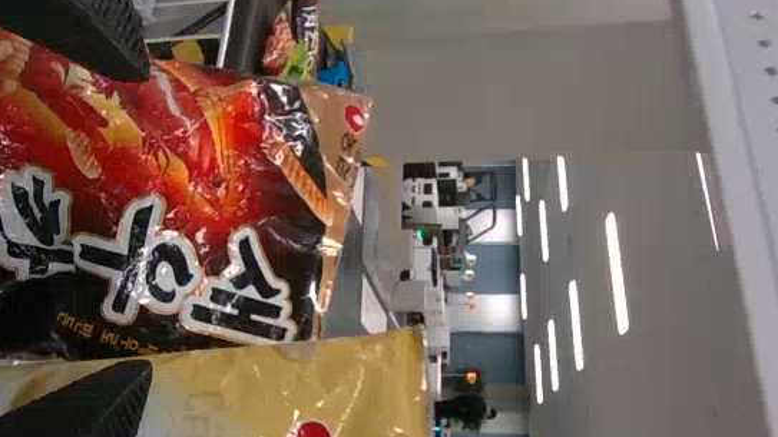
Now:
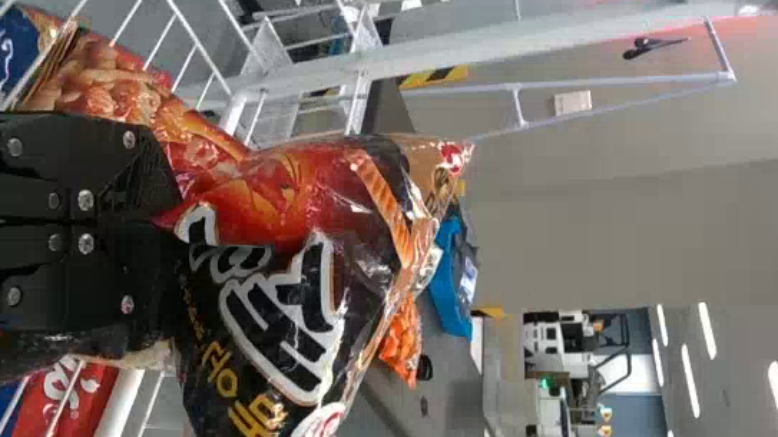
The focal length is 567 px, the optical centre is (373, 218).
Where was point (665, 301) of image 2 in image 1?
[531, 153]
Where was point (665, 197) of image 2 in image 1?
[539, 54]
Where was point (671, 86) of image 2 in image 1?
out of view
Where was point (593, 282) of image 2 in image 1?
[468, 135]
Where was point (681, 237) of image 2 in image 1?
[549, 94]
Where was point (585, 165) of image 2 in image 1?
[470, 18]
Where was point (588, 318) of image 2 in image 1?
[462, 175]
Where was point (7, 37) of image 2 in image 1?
out of view
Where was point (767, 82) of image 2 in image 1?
out of view
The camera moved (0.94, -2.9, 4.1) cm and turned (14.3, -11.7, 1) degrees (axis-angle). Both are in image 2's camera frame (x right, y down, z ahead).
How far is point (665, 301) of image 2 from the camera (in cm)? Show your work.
Match in image 1: (531, 153)
Lens distortion: small
Corrected for the turn = (531, 153) rotated by (-14.3, 11.7, -1) degrees = (666, 292)
Shift in y = 292 - 301 = -9 px, too small to triangulate
Depth by eye ≈ 208.0 cm
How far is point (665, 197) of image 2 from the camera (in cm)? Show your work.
Match in image 1: (539, 54)
Lens distortion: small
Corrected for the turn = (539, 54) rotated by (-14.3, 11.7, -1) degrees = (663, 189)
Shift in y = 189 - 197 = -8 px, too small to triangulate
Depth by eye ≈ 168.5 cm
